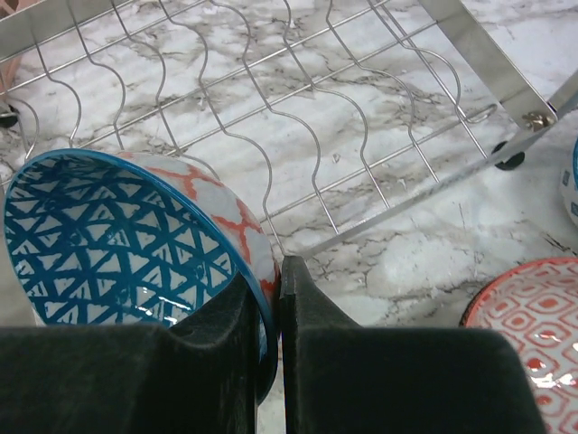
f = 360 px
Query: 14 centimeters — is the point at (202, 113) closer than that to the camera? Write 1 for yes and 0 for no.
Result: 0
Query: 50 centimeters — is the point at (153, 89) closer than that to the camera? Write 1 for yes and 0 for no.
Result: 1
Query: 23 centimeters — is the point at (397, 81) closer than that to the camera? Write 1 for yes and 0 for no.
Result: 0
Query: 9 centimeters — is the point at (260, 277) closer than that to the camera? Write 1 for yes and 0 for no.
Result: 0
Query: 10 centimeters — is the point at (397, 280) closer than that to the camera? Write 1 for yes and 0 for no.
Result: 0
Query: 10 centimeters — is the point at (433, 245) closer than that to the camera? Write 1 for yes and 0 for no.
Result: 0
